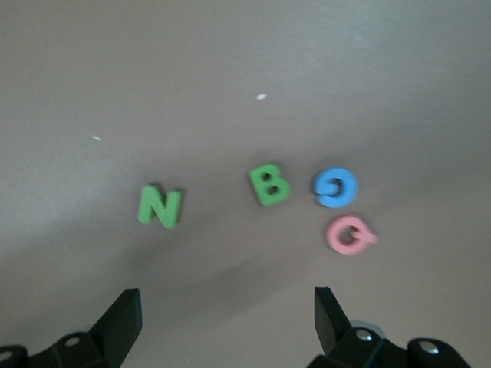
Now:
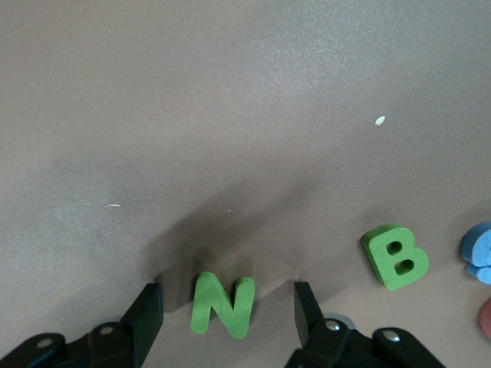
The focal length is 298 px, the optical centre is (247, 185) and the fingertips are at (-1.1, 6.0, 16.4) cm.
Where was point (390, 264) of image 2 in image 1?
[263, 187]
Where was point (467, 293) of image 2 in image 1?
[316, 214]
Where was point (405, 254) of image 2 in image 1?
[273, 182]
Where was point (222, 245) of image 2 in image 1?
[161, 169]
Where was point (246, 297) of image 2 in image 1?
[173, 201]
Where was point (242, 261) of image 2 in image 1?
[174, 181]
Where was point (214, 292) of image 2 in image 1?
[153, 197]
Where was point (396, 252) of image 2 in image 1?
[267, 180]
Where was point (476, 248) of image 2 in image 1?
[320, 183]
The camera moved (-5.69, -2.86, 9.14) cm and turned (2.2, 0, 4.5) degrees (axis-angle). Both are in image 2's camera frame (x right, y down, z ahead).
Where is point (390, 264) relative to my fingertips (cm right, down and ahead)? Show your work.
Match in image 1: (263, 187)
Lens distortion: small
Corrected for the turn = (263, 187) rotated by (-2.2, 0, -4.5) degrees = (264, 197)
Disparity in x = 264 − 390 = -126 px
Pixels from centre = 264 − 247 = 17 px
Depth = (focal length × move right − pixels from centre × move ahead) / disparity = (298 × (-5.69) − 17 × 9.14) / (-126) = (-1695.62 − 155.38) / (-126) = -1851 / (-126) = 14.7 cm
Right of the camera = (x − centre x) × depth / focal length = (390 − 247) × 14.7 / 298 = 7.1 cm
Down from the camera = (y − centre y) × depth / focal length = (264 − 185) × 14.7 / 298 = 3.9 cm
From the fingertips = (right, down, depth) − fingertips = (7.1, 3.9, 14.7) − (-1.1, 6.0, 16.4) = (8.2, -2.1, -1.7) cm
Between the fingers? no
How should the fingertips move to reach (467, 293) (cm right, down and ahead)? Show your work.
Match in image 1: (316, 214)
Lens distortion: small
Corrected for the turn = (316, 214) rotated by (-2.2, 0, -4.5) degrees = (319, 220)
Disparity in x = 319 − 467 = -148 px
Pixels from centre = 319 − 247 = 72 px
Depth = (focal length × move right − pixels from centre × move ahead) / disparity = (298 × (-5.69) − 72 × 9.14) / (-148) = (-1695.62 − 658.08) / (-148) = -2353.7 / (-148) = 15.9 cm
Right of the camera ≈ 11.9 cm
Down from the camera ≈ 5.8 cm
From the fingertips = (right, down, depth) − fingertips = (11.9, 5.8, 15.9) − (-1.1, 6.0, 16.4) = (13.0, -0.2, -0.5) cm
Between the fingers? no
